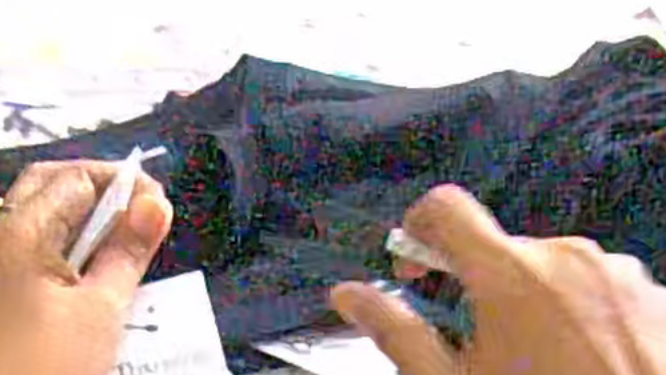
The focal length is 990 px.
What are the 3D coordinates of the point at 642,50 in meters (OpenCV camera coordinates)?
(0.147, -0.065, 0.477)

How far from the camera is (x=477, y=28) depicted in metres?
1.729

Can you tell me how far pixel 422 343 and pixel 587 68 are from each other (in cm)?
20.3

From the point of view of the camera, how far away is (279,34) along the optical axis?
142.2 cm

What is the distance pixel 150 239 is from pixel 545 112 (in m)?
0.211

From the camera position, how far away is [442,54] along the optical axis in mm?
1545

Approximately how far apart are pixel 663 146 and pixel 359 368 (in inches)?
7.77

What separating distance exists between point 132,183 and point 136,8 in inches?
45.14

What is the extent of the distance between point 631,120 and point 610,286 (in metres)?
0.182

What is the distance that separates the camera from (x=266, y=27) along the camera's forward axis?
144.2cm

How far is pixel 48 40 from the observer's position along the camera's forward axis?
1384mm

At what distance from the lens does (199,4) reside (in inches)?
57.89

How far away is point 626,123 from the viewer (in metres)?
0.468

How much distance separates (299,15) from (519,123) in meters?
0.993

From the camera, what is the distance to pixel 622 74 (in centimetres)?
46.9

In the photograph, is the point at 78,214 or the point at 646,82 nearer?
the point at 78,214

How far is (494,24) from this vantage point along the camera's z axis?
174.1 centimetres

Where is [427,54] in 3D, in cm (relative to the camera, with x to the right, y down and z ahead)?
(14.5, -20.4, 152.7)

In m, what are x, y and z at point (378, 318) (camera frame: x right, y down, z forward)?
(0.015, 0.044, 0.334)
